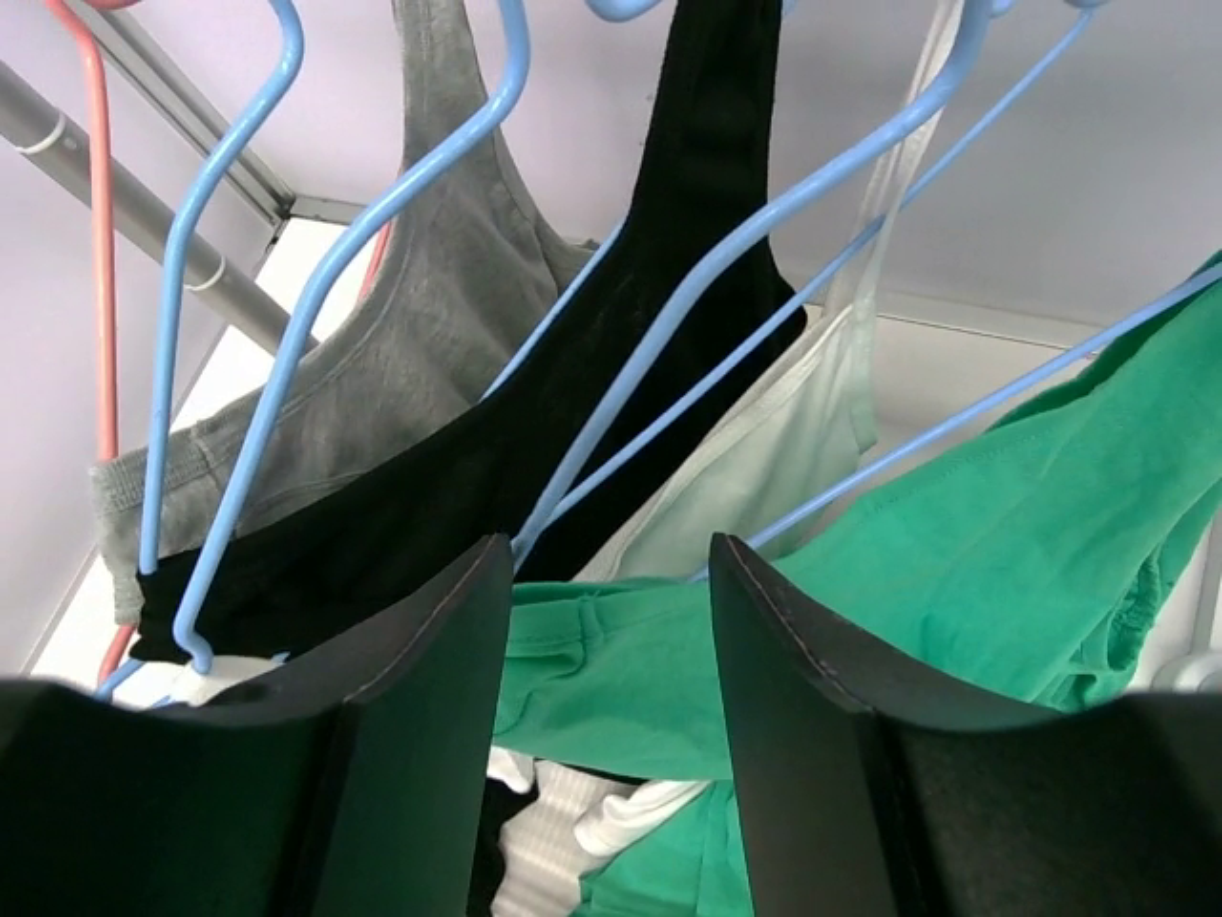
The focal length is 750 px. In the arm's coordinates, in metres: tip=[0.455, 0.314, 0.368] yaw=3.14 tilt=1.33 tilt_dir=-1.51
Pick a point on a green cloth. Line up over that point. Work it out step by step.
Green cloth: pixel (1121, 488)
Going straight down, the gripper lands at: (668, 633)
Error right in the image ≈ 0.147 m
Error up in the image ≈ 0.052 m
Image right, in the arm's axes = (cos(yaw), sin(yaw)) = (cos(3.14), sin(3.14)) = (-1.000, 0.002)
Image up, in the arm's axes = (-sin(yaw), cos(yaw)) = (-0.002, -1.000)
Move = error right × image right + error up × image up = 0.147 × (-1.000, 0.002) + 0.052 × (-0.002, -1.000) = (-0.147, -0.052) m
Goal = tip + move = (0.455, 0.314) + (-0.147, -0.052) = (0.308, 0.262) m
Distance to move = √((-0.147)² + (-0.052)²) = 0.156 m
Lined up before moving (within 0.02 m)? 0.156 ≥ 0.02, so no
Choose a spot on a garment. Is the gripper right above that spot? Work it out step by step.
Garment: pixel (312, 574)
Going straight down, the gripper lands at: (668, 633)
Error right in the image ≈ -0.096 m
Error up in the image ≈ 0.014 m
Image right, in the arm's axes = (cos(yaw), sin(yaw)) = (cos(3.14), sin(3.14)) = (-1.000, 0.002)
Image up, in the arm's axes = (-sin(yaw), cos(yaw)) = (-0.002, -1.000)
Move = error right × image right + error up × image up = -0.096 × (-1.000, 0.002) + 0.014 × (-0.002, -1.000) = (0.096, -0.014) m
Goal = tip + move = (0.455, 0.314) + (0.096, -0.014) = (0.551, 0.300) m
Distance to move = √(0.096² + (-0.014)²) = 0.097 m
Lined up (within 0.02 m)? 0.097 ≥ 0.02, so no
